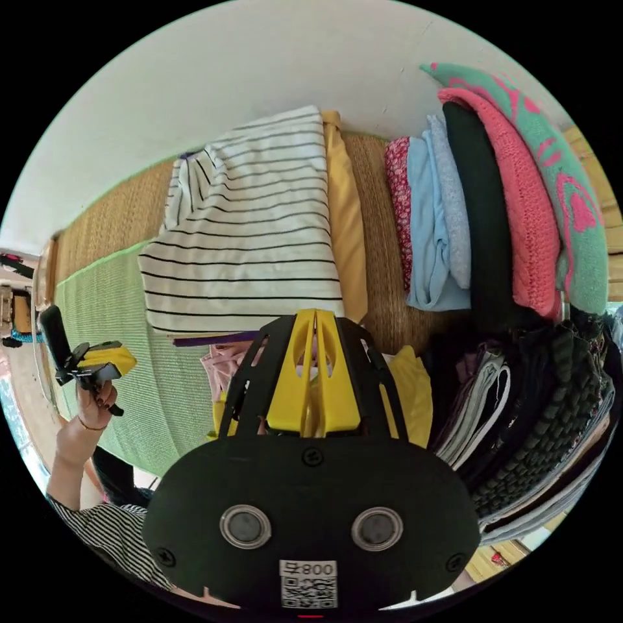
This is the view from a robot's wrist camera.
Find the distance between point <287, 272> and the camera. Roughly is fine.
27 cm

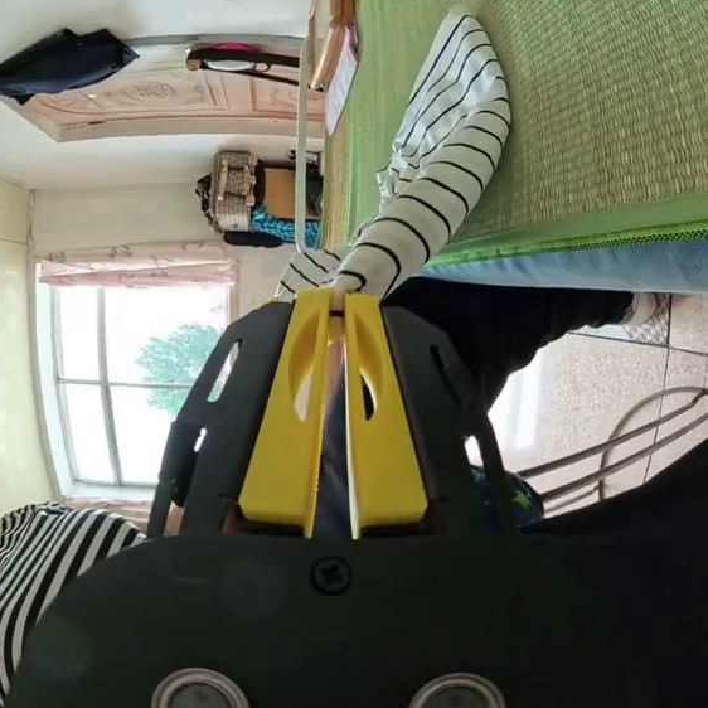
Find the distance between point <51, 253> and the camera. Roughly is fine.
296 cm

